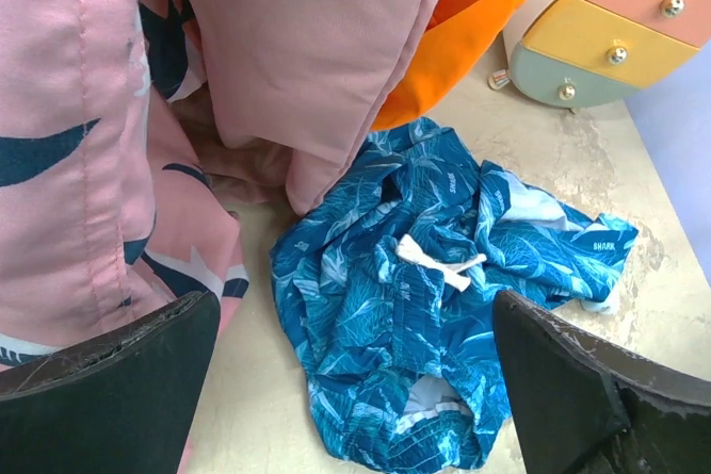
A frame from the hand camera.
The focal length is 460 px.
the depth move for the pink shark-print shorts seen at <58, 166> to reach the blue leaf-print shorts seen at <419, 327>, relative to the camera, is farther
Along the image's vertical axis, the blue leaf-print shorts seen at <419, 327> is displaced from the pink shark-print shorts seen at <58, 166> in this direction: down.
The side of the image the blue leaf-print shorts seen at <419, 327> must move toward to reach the pink shark-print shorts seen at <58, 166> is the left.
